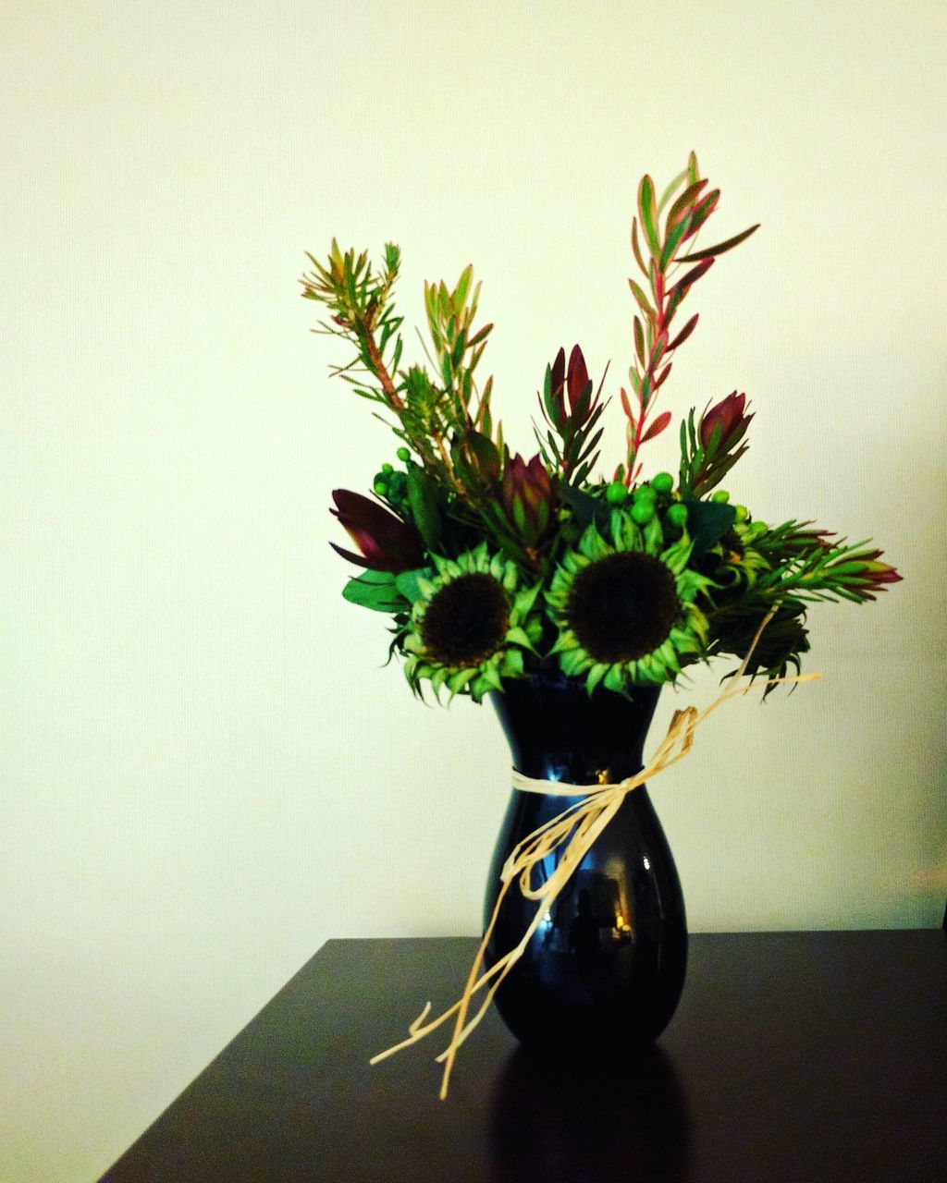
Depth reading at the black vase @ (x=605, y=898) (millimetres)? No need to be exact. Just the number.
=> 802
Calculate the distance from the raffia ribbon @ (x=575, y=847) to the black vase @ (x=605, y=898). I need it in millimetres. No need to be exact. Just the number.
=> 36
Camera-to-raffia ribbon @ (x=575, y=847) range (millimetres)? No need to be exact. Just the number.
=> 793
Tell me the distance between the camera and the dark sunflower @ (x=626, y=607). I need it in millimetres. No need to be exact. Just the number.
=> 736
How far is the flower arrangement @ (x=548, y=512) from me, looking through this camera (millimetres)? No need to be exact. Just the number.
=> 767
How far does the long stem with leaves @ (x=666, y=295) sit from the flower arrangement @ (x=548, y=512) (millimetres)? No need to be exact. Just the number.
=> 158
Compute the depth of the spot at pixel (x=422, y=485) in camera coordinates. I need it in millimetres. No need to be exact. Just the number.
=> 792
